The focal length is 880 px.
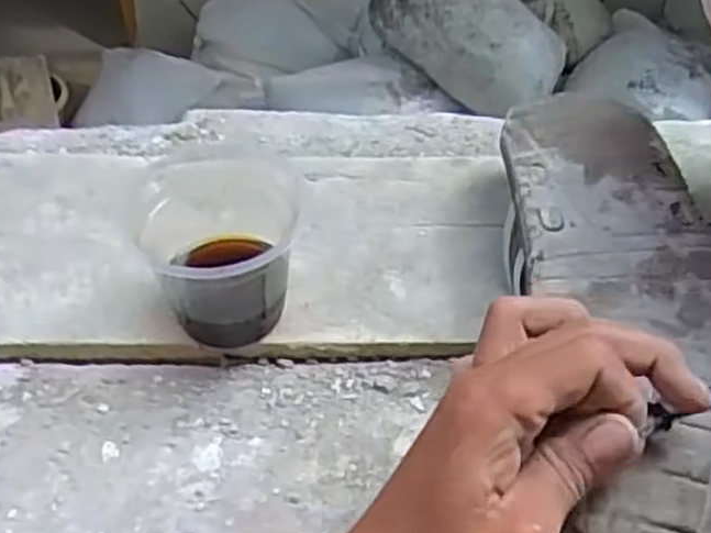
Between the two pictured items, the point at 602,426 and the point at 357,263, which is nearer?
the point at 602,426

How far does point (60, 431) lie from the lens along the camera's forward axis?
0.437 metres

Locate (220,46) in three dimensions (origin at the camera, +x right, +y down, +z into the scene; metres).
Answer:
(-0.350, -0.572, 2.308)

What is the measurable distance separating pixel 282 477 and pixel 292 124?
0.915 feet

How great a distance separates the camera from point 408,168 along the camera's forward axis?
55.4 cm

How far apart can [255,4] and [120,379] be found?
1.961 meters

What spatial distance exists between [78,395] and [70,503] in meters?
0.061

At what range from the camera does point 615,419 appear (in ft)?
1.039

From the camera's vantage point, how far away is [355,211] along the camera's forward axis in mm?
522

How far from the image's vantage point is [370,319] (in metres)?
0.466

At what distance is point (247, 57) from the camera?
7.616 ft

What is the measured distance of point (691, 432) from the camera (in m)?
0.352

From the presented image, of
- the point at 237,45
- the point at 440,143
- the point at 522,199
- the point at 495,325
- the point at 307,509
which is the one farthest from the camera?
the point at 237,45

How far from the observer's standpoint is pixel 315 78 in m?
2.030

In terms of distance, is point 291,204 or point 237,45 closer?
point 291,204

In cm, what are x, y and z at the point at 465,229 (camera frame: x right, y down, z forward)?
(6.4, -2.2, 50.7)

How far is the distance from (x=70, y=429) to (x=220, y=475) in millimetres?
79

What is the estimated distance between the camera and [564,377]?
310 millimetres

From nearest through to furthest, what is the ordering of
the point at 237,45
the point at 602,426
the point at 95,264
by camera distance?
the point at 602,426 < the point at 95,264 < the point at 237,45

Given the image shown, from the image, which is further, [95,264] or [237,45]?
[237,45]

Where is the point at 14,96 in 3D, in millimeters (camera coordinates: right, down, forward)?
(-802, -403, 2130)

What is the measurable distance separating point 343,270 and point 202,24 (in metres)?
1.954

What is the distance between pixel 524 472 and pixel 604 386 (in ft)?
0.140
